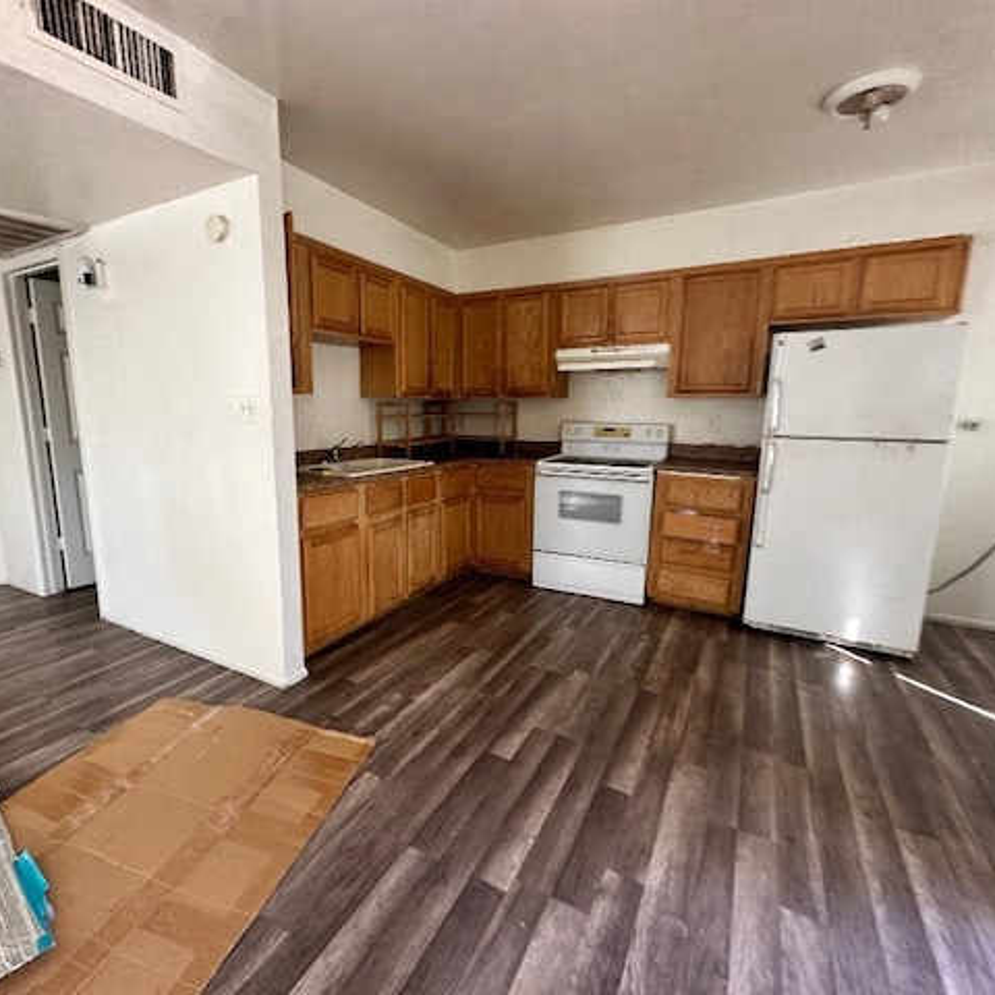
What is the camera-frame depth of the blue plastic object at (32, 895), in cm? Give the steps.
Edge pixels: (22, 850), (51, 947)
Actual span across the view ≈ 28.3 cm
Span in the image = √((51 − 22)² + (947 − 850)²) = 101 px
Focal length ≈ 520 px
Distance from the camera = focal length × actual span ÷ span in the image = 520 × 28.3 ÷ 101 = 145.7 cm
